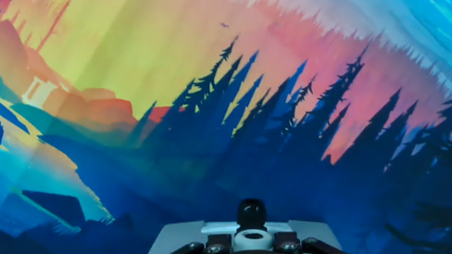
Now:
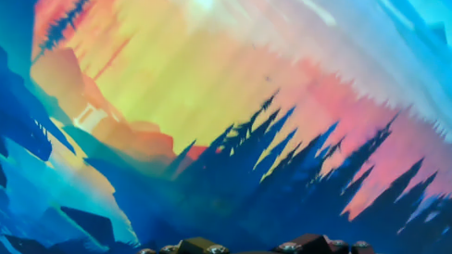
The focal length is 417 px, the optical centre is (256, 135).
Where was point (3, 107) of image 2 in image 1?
out of view
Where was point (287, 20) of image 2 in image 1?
out of view
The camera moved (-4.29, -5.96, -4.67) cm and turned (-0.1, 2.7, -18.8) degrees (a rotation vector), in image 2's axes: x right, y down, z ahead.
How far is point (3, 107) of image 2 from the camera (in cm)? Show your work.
Match in image 1: out of view, so can't triangulate
Depth by eye ≈ 43.9 cm
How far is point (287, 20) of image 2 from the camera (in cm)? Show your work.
Match in image 1: out of view, so can't triangulate
Depth by eye ≈ 43.8 cm
